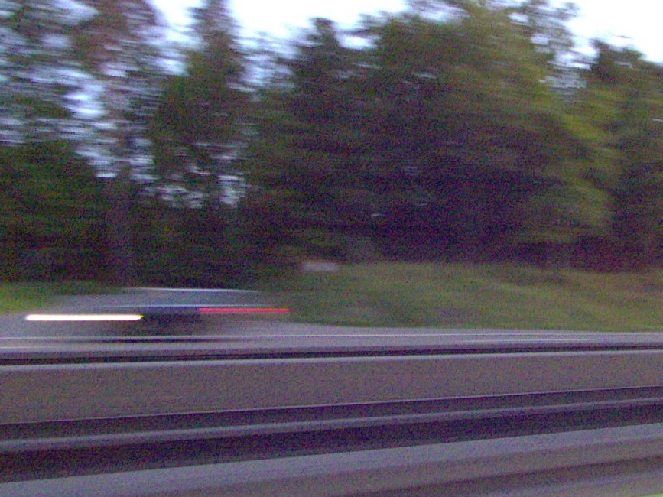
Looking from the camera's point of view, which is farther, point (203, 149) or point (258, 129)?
point (203, 149)

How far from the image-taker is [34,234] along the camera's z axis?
6243 cm

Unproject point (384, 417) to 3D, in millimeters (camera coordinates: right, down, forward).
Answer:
(344, 1051, 4819)

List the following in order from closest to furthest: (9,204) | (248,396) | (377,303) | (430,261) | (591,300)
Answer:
(248,396)
(377,303)
(591,300)
(430,261)
(9,204)

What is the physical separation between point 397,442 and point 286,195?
1329 inches

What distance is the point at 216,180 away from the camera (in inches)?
2615

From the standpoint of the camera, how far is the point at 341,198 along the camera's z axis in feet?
127

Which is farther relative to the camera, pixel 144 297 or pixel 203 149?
pixel 203 149

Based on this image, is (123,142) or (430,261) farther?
(123,142)

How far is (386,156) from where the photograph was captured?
39718 millimetres

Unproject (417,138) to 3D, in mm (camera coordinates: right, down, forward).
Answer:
(4780, -5781, 41469)

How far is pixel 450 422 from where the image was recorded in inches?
205

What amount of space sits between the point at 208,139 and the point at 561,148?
38.7 meters

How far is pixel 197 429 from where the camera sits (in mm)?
4378

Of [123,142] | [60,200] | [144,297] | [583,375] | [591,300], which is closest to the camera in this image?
[583,375]

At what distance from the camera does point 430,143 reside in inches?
1539

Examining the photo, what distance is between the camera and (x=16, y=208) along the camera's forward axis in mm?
61000

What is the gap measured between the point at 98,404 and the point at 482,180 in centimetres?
4501

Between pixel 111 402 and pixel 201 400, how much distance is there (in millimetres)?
325

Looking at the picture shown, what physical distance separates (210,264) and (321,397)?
67.0m

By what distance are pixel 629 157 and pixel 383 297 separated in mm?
19092

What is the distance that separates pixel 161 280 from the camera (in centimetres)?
6913

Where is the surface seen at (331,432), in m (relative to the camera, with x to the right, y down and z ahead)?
(0.01, 1.13, 4.81)
